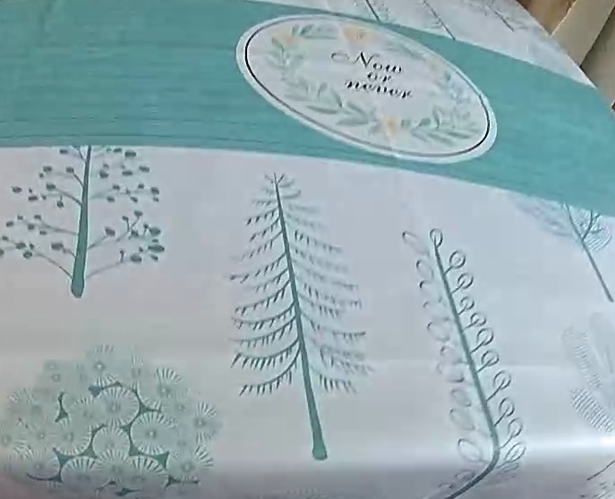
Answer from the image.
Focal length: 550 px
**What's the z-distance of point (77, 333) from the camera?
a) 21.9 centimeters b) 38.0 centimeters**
a)

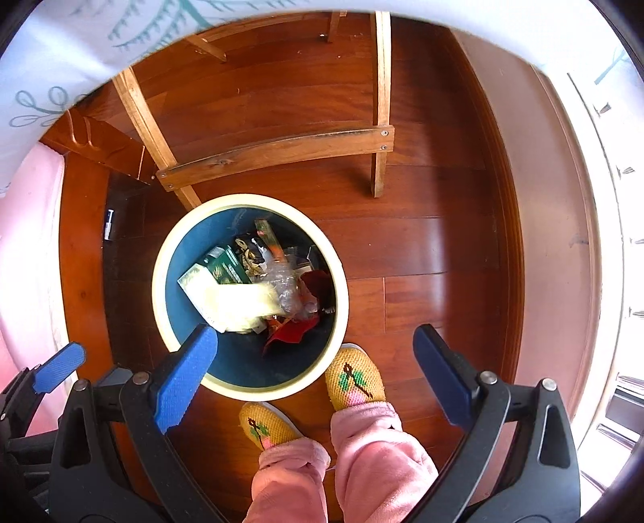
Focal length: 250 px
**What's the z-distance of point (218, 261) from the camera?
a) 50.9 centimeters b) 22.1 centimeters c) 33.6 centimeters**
c)

